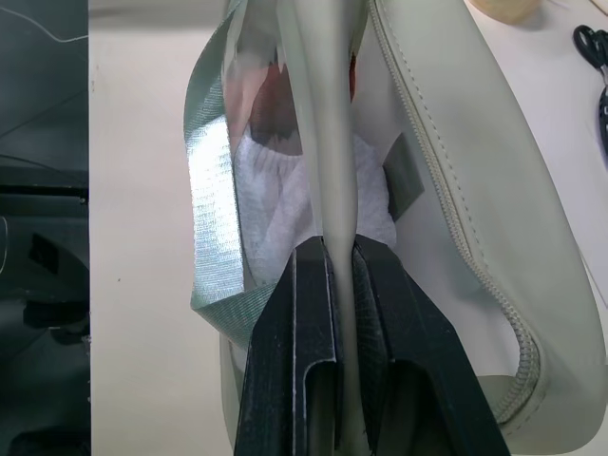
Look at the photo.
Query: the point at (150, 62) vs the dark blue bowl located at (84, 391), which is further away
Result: No dark blue bowl in view.
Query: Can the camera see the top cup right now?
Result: No.
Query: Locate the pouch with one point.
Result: (455, 142)
